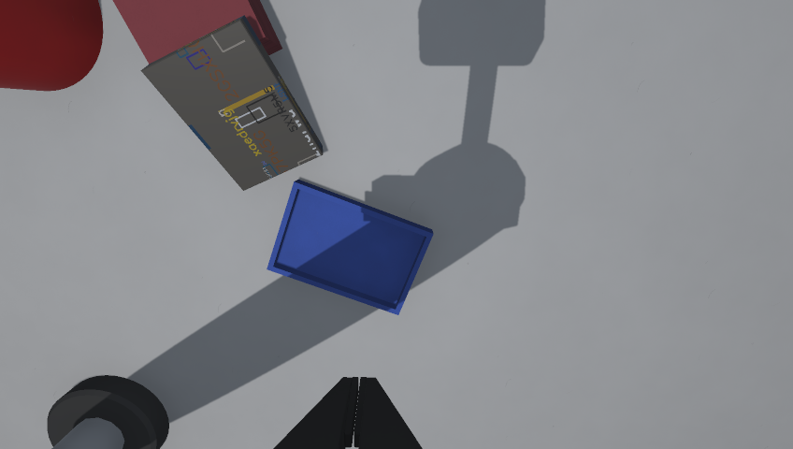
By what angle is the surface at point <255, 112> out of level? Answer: 26 deg.
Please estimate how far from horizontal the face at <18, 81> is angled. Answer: 89 deg.
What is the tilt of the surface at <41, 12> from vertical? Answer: 1 deg.
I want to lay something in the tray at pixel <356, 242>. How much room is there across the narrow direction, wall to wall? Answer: 6 cm.
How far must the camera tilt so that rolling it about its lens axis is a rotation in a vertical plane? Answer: 75 deg.
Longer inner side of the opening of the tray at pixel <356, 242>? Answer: 10 cm.
